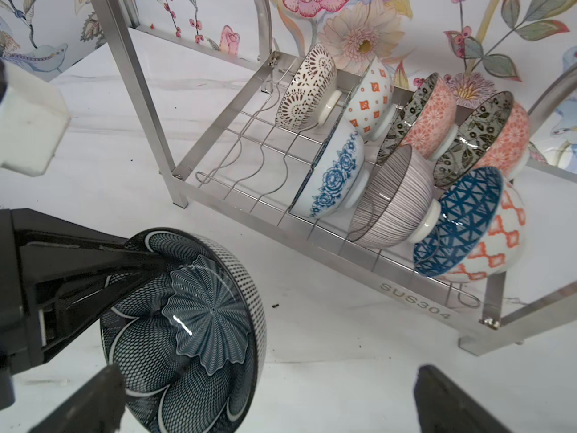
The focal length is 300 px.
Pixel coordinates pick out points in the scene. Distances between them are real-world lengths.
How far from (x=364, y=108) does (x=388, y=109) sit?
0.130 ft

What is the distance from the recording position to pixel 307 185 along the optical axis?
0.957ft

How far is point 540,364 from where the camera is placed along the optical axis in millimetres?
328

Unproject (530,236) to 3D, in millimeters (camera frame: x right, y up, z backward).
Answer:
(308, -24, -406)

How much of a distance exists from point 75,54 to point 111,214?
459 mm

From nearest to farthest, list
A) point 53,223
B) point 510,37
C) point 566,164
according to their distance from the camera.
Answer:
point 53,223 → point 510,37 → point 566,164

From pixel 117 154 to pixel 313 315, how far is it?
0.38 m

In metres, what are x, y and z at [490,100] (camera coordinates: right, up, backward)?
(0.242, 0.132, -0.377)

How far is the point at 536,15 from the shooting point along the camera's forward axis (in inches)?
15.62

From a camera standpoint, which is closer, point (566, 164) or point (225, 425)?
point (225, 425)

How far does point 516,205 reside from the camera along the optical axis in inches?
10.35

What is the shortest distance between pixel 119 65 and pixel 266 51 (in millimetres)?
283

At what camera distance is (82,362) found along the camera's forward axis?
0.30 meters

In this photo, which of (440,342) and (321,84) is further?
(321,84)

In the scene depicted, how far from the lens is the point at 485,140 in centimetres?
40.8

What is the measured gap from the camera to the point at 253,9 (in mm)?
547

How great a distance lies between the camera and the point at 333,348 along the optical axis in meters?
0.32

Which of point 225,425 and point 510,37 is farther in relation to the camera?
point 510,37

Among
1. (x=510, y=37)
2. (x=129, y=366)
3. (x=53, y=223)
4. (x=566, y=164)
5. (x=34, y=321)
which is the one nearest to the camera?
(x=34, y=321)

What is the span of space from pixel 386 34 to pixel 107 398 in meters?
0.55

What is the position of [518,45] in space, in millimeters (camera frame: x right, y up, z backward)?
(311, 218, -426)

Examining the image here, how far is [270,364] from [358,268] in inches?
5.12

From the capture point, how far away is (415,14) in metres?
0.45
